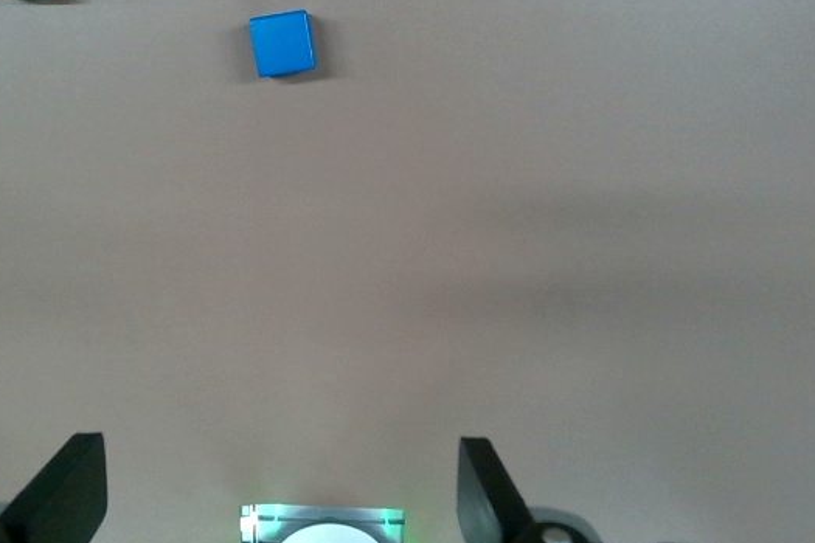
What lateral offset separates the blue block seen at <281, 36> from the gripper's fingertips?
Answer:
25 millimeters left
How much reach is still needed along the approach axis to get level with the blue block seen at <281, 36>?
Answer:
361 millimeters
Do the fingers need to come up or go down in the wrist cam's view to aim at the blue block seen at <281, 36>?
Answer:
up
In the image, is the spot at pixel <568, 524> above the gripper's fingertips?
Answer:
no
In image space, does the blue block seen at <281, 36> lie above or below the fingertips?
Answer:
above
